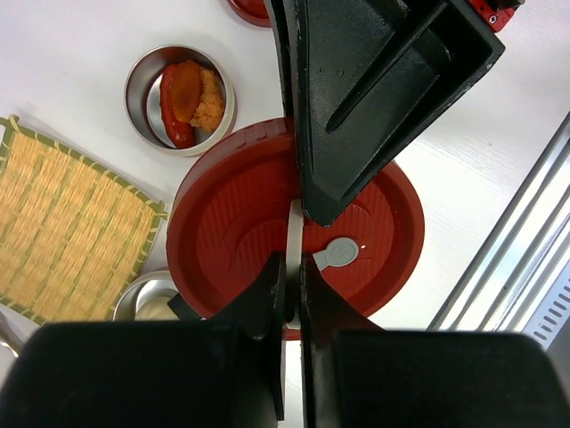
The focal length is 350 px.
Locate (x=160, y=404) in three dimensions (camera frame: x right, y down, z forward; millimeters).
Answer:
(-11, 16, 30)

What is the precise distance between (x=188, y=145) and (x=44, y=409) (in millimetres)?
386

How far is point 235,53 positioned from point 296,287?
37.0 cm

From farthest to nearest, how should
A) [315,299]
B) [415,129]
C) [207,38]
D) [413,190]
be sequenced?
[207,38] → [413,190] → [415,129] → [315,299]

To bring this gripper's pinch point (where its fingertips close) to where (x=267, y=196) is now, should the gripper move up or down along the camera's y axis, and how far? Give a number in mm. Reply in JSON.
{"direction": "up", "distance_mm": 26}

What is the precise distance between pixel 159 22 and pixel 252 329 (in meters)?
0.443

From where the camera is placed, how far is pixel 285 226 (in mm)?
143

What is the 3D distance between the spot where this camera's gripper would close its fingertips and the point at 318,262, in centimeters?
1.4

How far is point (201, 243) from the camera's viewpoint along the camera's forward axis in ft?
0.480

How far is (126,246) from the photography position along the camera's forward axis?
1.378 ft

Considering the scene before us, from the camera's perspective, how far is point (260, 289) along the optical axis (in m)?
0.101

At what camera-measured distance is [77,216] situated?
16.59 inches

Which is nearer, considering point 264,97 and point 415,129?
point 415,129

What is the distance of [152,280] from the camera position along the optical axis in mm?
382

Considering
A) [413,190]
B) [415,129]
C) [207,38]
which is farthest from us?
[207,38]

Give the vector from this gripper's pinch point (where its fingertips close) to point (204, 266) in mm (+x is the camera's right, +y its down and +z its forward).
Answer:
(-38, 4, 4)

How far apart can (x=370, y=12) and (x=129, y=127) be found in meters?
0.383

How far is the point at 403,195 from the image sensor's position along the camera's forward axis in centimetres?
14.6

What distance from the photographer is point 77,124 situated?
41.7cm

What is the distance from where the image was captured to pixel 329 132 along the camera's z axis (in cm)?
11.7

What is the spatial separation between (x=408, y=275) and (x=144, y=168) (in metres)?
0.354

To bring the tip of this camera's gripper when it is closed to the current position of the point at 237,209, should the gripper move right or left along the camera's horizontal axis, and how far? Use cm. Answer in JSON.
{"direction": "left", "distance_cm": 2.2}

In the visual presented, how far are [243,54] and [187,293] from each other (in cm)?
34.0

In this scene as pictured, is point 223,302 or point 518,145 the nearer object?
point 223,302

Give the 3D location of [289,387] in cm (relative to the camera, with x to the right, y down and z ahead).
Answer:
(-0.1, 21.9, 43.9)

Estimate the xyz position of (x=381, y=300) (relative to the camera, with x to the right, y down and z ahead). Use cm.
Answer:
(4.6, 4.3, 17.4)
